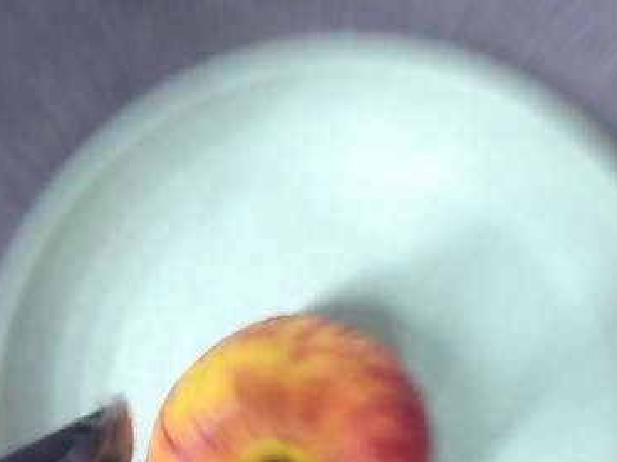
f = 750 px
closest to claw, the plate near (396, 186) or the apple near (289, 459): The apple.
